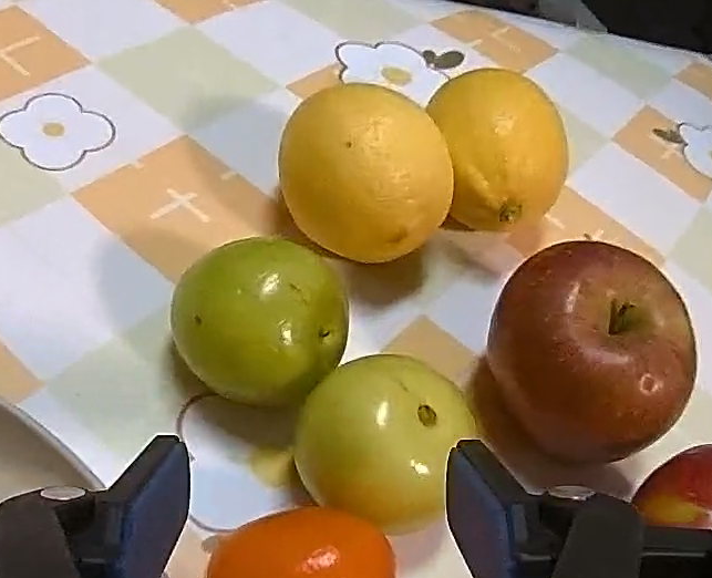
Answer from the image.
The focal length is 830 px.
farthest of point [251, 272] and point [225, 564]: point [251, 272]
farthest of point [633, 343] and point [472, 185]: point [472, 185]
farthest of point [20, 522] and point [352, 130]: point [352, 130]
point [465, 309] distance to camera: 289 mm
